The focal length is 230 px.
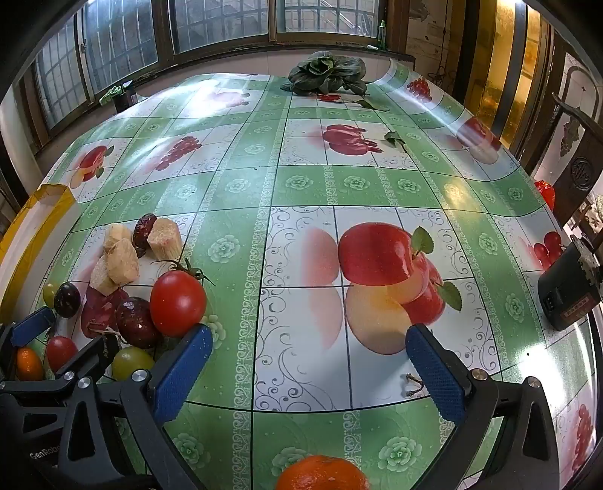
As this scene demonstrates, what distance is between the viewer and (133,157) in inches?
9.86

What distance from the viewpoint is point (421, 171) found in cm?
20.6

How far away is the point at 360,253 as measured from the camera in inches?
5.68

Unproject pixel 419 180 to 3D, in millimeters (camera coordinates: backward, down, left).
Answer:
(-195, -75, -108)

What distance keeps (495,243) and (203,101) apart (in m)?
0.501

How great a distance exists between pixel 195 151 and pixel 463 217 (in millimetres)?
295

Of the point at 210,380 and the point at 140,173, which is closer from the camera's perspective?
the point at 210,380

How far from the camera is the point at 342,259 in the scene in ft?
0.465

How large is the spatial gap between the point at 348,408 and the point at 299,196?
14.9cm

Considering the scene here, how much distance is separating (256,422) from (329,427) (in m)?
0.034

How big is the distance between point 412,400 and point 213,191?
0.684ft

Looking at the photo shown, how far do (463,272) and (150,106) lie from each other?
536 millimetres

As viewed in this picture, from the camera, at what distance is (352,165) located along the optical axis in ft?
0.678

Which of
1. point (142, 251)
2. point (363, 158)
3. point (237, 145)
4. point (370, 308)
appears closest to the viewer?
point (370, 308)

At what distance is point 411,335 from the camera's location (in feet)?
0.327

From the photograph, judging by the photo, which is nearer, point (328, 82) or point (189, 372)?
point (189, 372)

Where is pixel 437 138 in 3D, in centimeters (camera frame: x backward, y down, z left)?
(-26.5, -17.6, -18.9)

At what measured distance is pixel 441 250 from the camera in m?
0.145

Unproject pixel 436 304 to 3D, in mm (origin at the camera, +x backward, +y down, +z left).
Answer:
(-122, 27, -77)

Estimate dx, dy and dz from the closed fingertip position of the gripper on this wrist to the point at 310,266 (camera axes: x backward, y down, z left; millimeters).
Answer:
(-10, -32, -1)

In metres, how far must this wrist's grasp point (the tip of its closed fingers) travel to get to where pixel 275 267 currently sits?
0.039

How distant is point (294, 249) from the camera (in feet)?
0.480

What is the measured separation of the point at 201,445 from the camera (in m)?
0.076

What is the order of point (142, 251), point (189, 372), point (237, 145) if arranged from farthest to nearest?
point (237, 145) → point (142, 251) → point (189, 372)

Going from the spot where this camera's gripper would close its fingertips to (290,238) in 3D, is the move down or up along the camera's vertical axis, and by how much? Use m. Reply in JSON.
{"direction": "up", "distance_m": 0.050}

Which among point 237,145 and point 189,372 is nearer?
point 189,372

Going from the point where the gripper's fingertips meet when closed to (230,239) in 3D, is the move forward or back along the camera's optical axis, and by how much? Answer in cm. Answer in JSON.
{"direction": "forward", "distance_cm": 2.2}
